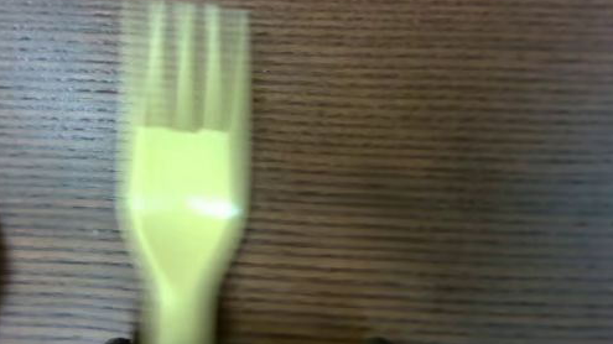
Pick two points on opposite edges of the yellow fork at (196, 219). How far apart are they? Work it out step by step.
Actual span ~ 2.9 cm
Edge pixels: (121, 217), (245, 221)
Span in pixels = sqrt((245 - 121)**2 + (221 - 217)**2) = 124 px
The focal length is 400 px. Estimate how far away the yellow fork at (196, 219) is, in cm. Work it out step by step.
Distance = focal length * actual span / span in pixels = 400 * 2.9 / 124 = 9.4 cm
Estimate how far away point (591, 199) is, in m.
0.090
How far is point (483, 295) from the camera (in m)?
0.095
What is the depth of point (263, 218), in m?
0.095
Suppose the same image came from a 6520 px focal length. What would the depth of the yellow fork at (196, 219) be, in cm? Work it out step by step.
Distance = focal length * actual span / span in pixels = 6520 * 2.9 / 124 = 152.5 cm
